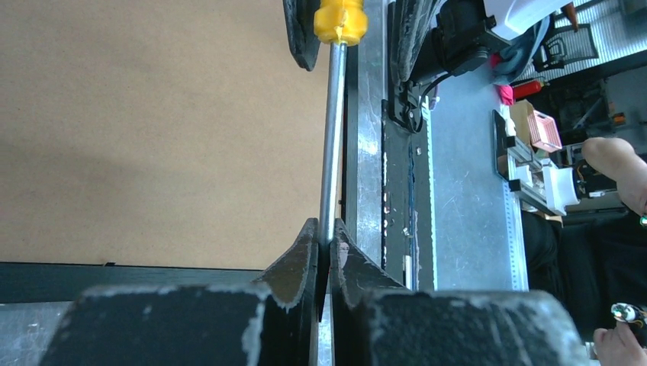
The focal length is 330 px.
How far off is the spot at pixel <278, 281> from whoever took this picture? [centimetres] Answer: 7.9 cm
How far is the spot at pixel <516, 60> from where the picture was taken? [centimetres] Answer: 77.5 cm
In this picture, how far from the camera is the spot at pixel <552, 278>? [centimetres] Answer: 102.2 cm
Am I right that the spot at pixel <20, 48> is closer to the camera than the spot at pixel <445, 33>, or not? (yes/no) Answer: yes
